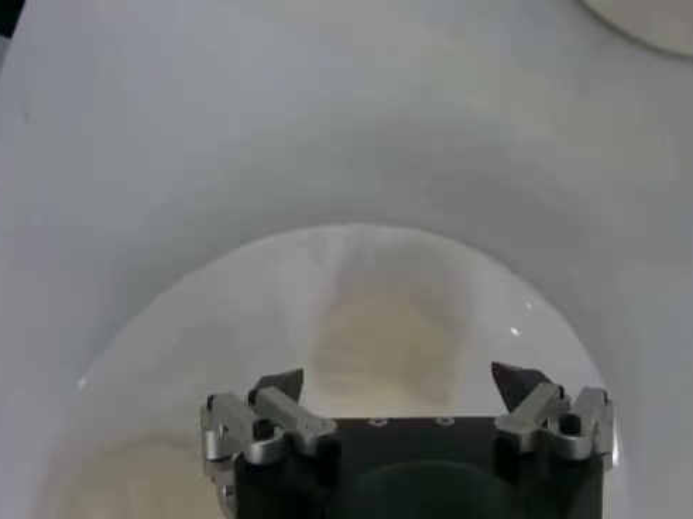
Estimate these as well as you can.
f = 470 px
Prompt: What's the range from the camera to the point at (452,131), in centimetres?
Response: roughly 28 centimetres

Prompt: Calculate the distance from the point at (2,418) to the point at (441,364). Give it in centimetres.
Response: roughly 23 centimetres

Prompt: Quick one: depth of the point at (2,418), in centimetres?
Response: roughly 24 centimetres

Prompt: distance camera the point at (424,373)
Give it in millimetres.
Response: roughly 261 millimetres

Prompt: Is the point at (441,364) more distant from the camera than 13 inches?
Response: no

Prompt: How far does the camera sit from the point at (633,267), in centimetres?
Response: roughly 29 centimetres

